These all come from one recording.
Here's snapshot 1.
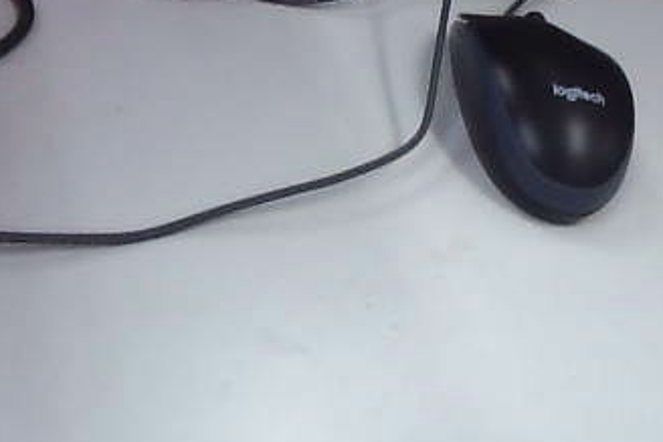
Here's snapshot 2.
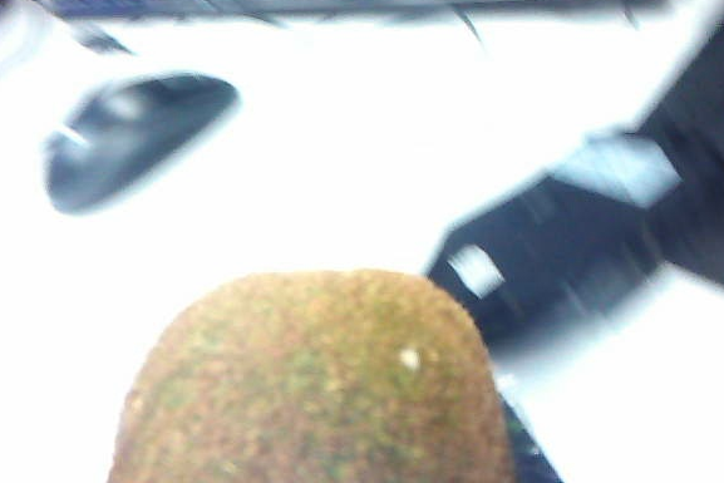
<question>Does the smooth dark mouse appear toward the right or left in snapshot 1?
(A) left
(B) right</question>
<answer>B</answer>
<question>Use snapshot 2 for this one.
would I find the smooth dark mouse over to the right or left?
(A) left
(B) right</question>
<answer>A</answer>
